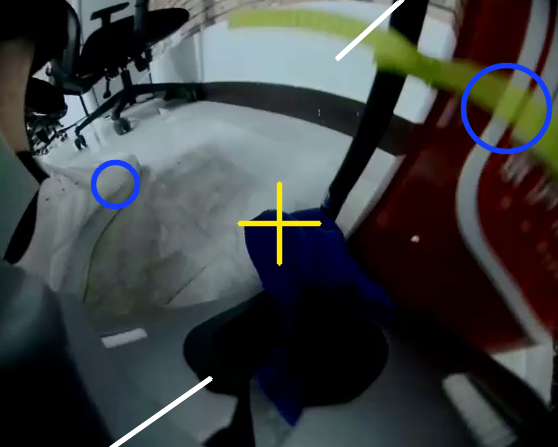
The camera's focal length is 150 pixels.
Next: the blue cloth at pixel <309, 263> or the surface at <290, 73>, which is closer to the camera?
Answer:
blue cloth at pixel <309, 263>
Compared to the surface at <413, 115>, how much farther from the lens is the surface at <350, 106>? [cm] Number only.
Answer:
7
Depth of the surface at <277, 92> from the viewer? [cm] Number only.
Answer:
36
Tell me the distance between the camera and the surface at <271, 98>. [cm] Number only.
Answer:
39
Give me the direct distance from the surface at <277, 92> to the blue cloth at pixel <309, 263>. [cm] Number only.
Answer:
49
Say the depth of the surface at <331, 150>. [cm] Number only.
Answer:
28
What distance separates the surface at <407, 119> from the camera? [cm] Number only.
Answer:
22
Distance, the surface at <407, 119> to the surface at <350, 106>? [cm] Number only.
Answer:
14
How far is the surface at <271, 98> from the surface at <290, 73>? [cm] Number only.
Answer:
10
